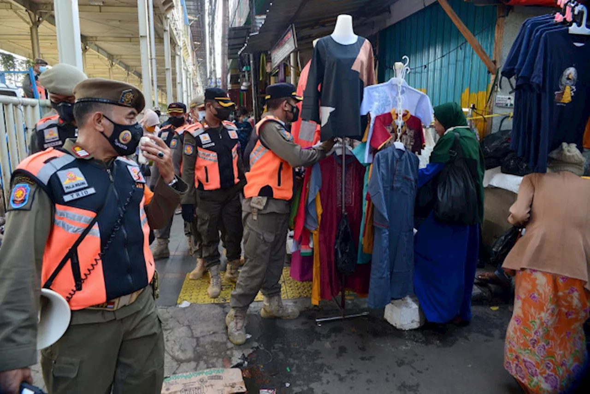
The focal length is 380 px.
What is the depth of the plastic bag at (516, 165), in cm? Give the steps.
Edges: (500, 170), (531, 170)
Physical size ≈ 35.7 cm
Apparent size = 531 - 500 = 31 px
Depth = focal length × physical size / apparent size = 380 × 35.7 / 31 = 437.6 cm
